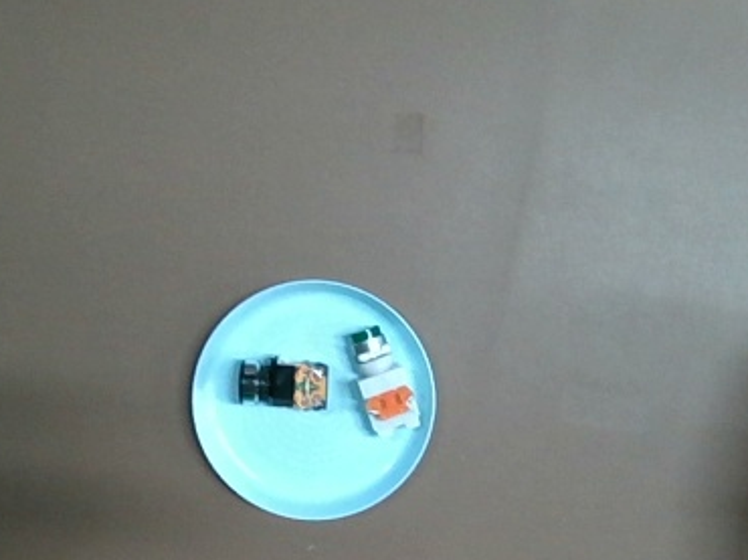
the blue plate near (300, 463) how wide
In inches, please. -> Around 7.3 in
